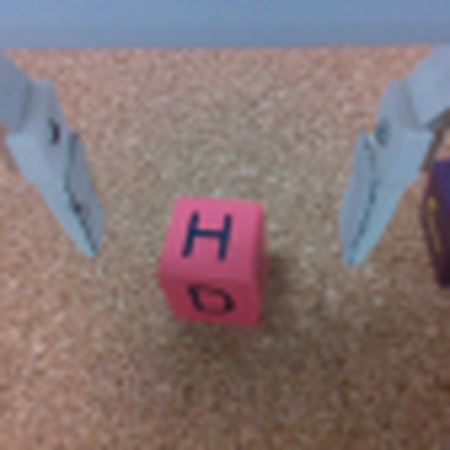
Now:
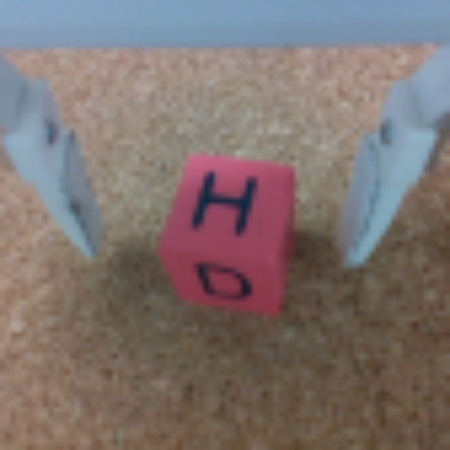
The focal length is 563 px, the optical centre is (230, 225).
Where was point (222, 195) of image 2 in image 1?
[205, 229]
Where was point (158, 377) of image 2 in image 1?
[161, 382]
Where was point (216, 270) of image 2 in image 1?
[205, 290]
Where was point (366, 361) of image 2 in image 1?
[331, 358]
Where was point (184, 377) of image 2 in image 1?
[184, 381]
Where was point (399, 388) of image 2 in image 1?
[357, 377]
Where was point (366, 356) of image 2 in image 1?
[331, 353]
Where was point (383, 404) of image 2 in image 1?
[345, 391]
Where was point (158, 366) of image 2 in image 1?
[161, 373]
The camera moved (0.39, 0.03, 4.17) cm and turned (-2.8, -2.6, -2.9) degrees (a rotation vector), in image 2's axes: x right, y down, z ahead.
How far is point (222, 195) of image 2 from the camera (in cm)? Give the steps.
Same point in image 1: (205, 229)
Lens distortion: small
With the camera's turn undone = (205, 229) rotated by (2.8, 2.6, 2.9) degrees = (231, 201)
Parallax in x = 231 - 222 = 9 px, too small to triangulate
Depth: about 16.5 cm
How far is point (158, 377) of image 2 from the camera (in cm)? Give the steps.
Same point in image 1: (161, 382)
Lens distortion: small
With the camera's turn undone = (161, 382) rotated by (2.8, 2.6, 2.9) degrees = (180, 349)
Parallax in y = 349 - 377 = -28 px
Pixels from centre = 349 - 225 = 124 px
Depth = (focal length * move down - pixels from centre * move ahead) / parallax = (563 * 0.03 - 124 * 4.17) / (-28) = (16.89 - 517.08) / (-28) = -500.19 / (-28) = 17.9 cm
